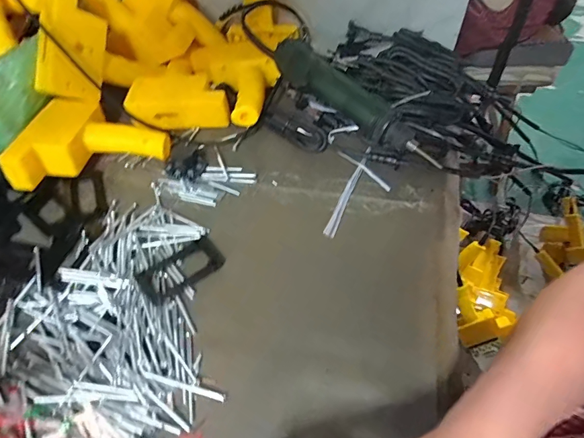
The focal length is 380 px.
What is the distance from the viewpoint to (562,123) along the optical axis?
1.465 metres

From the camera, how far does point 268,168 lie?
0.468 meters

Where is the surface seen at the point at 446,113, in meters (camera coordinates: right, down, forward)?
(0.199, -0.136, 0.487)

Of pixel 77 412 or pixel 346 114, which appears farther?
pixel 346 114

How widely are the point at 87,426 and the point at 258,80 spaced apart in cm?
41.6

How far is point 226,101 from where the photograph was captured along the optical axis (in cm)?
49.2

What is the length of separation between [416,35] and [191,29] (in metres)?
0.309

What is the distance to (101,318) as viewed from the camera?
1.159 ft

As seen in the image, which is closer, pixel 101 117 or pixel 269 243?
pixel 269 243

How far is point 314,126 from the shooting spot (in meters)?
0.470

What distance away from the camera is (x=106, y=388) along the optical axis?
12.67 inches

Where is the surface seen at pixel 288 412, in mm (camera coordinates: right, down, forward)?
(-2, 154, 309)

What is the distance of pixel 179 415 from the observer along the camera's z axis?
12.29 inches

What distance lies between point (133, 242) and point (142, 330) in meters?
0.101

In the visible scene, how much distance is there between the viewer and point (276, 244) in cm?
39.7

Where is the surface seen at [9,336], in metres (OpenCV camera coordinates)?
(-0.253, 0.106, 0.355)

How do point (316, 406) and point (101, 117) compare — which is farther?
point (101, 117)

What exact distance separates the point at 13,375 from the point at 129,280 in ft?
0.389

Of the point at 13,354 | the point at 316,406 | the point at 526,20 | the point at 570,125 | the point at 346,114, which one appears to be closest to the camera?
the point at 316,406

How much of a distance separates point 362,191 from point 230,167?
0.526ft

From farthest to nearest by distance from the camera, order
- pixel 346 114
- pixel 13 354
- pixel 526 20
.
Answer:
pixel 526 20, pixel 346 114, pixel 13 354

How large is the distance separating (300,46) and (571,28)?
2.061 metres

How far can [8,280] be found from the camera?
14.91 inches
